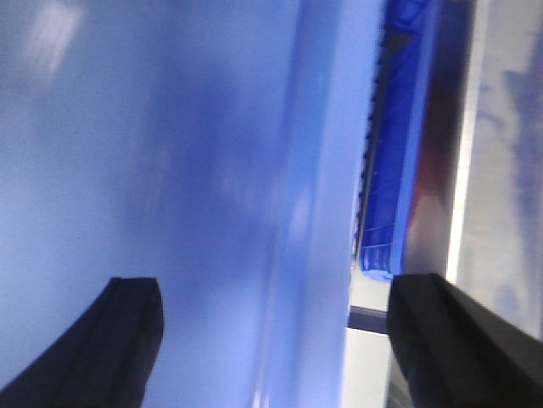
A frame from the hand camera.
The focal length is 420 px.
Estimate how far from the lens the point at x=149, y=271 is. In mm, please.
221
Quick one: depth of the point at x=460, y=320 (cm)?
9.0
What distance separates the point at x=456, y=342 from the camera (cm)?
8.6
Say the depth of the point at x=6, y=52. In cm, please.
24.2
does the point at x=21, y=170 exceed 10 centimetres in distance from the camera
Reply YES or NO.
YES.
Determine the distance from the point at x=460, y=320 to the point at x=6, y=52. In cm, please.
26.7
